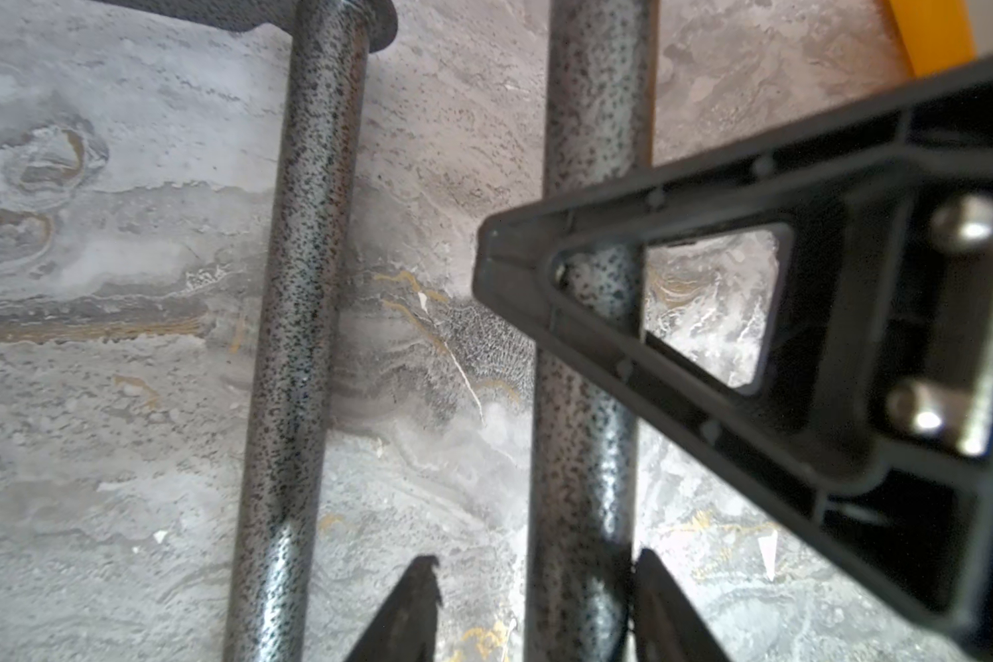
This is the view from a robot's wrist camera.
Relative to the gripper, the speckled grey shaft at column 330, row 30 is on the left.
On the wrist cam picture, the speckled grey shaft at column 330, row 30 is away from where the fingers aim, vertically, by 9.9 cm up.
